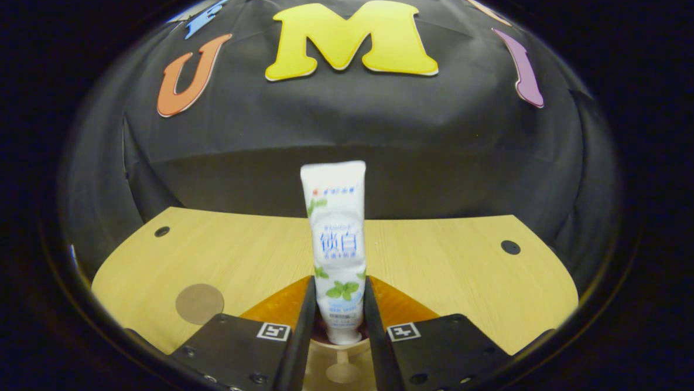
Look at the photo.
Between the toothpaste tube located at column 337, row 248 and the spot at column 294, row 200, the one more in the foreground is the toothpaste tube located at column 337, row 248.
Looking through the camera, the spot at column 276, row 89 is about 314 millimeters away.
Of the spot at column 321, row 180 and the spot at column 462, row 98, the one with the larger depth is the spot at column 462, row 98.
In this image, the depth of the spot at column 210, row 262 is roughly 265 millimeters.
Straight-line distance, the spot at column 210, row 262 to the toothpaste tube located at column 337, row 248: 313 millimeters.
